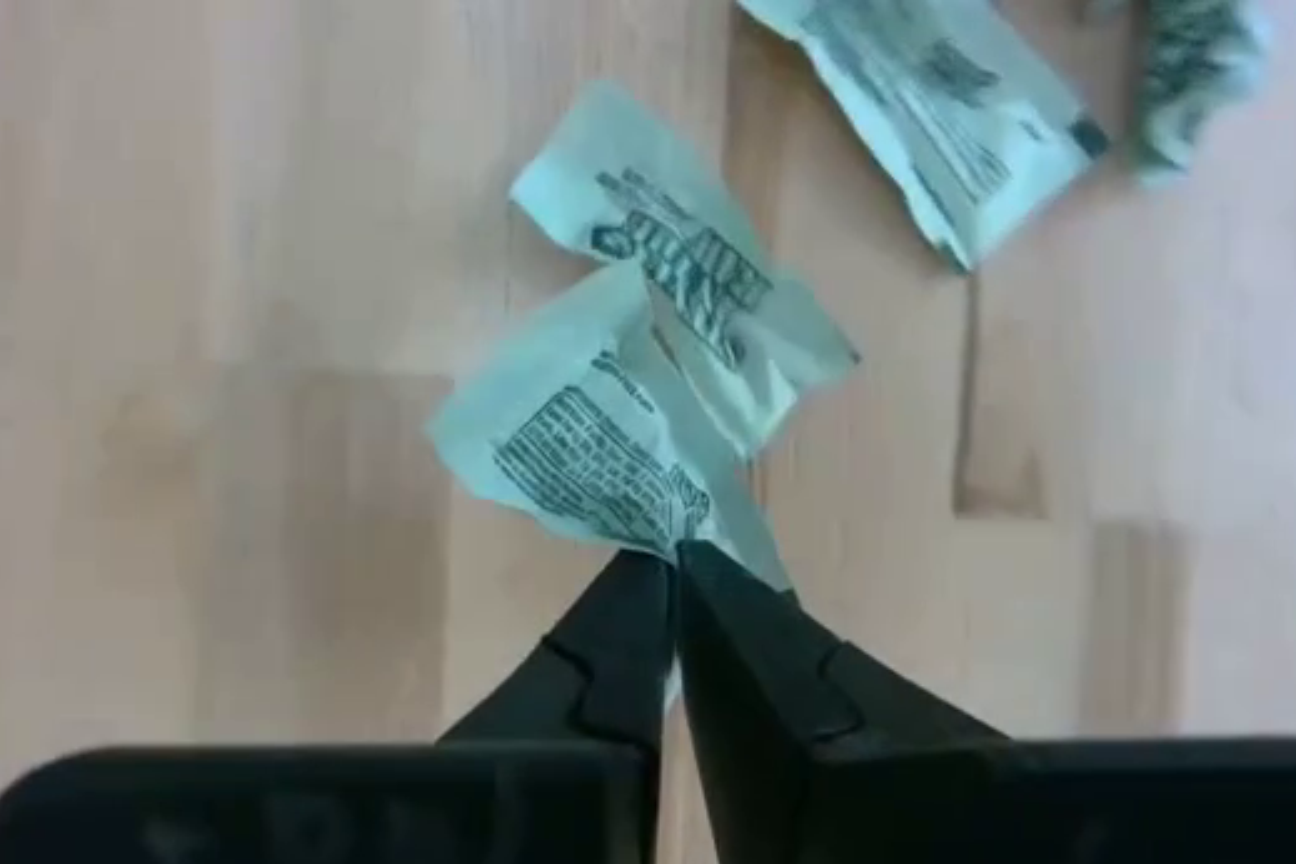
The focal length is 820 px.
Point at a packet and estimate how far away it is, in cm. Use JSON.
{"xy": [618, 191], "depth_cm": 13.4}
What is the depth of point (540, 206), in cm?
13.5
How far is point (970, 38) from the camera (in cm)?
13.3
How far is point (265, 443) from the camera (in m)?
0.139
